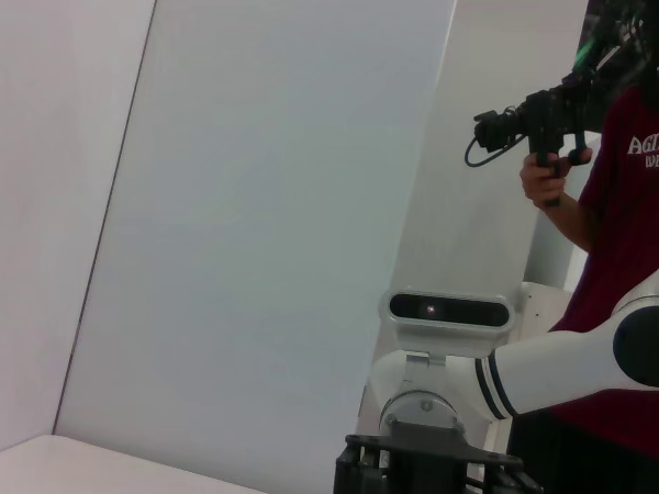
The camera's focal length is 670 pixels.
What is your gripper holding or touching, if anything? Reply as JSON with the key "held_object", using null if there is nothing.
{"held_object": null}

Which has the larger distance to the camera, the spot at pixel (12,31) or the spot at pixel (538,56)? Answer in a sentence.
The spot at pixel (538,56) is the farther one.

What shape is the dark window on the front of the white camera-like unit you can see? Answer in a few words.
A wide, rounded rectangle

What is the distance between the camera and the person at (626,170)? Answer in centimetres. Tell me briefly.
110.5 cm, roughly.

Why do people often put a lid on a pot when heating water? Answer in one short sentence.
A lid traps heat so the water boils faster.

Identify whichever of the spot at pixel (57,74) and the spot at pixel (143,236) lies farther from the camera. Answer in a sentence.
The spot at pixel (143,236) is farther.

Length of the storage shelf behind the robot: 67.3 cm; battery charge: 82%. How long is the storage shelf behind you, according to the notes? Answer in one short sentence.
The storage shelf is 67.3 cm long.

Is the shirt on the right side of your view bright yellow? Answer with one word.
No

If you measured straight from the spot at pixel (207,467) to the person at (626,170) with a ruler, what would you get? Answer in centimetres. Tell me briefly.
About 79.7 cm.

